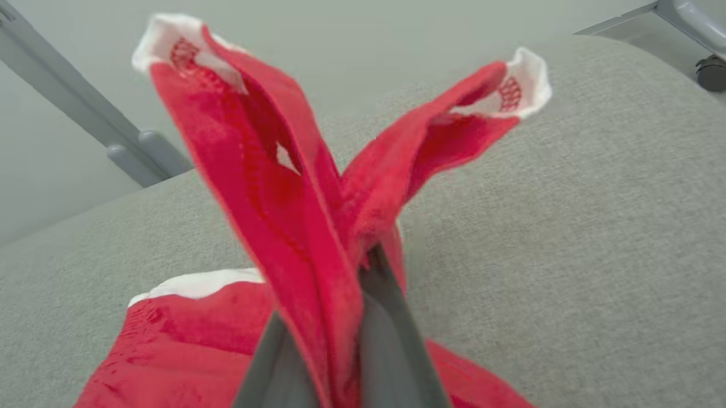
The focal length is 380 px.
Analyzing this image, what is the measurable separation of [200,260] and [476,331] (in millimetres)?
184

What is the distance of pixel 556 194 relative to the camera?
0.23 metres

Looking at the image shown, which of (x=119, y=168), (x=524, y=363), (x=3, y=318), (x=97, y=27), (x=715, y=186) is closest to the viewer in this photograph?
(x=524, y=363)

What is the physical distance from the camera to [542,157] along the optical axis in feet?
0.81

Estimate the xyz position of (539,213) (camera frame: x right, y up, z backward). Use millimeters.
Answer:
(100, -5, -226)

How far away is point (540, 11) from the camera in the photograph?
2.139ft

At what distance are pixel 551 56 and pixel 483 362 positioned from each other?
0.823 feet

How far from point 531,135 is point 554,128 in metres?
0.01

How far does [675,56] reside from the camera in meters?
0.75

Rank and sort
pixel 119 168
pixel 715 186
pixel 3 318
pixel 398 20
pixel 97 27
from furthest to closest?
pixel 119 168 → pixel 398 20 → pixel 97 27 → pixel 3 318 → pixel 715 186

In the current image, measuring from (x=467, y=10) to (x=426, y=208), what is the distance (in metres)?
0.50

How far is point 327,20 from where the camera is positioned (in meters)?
0.56

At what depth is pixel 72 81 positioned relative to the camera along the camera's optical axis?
0.52 m

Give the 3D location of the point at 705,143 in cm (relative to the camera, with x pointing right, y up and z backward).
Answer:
(20.4, 3.6, -23.7)

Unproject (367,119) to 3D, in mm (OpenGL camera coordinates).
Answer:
(3, 70, -314)

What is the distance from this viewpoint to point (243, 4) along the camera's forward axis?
50.9cm

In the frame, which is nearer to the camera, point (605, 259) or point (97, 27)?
point (605, 259)

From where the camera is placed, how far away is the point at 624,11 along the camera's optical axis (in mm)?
699

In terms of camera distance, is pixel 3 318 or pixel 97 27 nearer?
pixel 3 318

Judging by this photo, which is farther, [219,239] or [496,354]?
[219,239]

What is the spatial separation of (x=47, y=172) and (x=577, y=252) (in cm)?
81.6

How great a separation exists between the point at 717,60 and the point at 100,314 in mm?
975

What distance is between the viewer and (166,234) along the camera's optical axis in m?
0.28
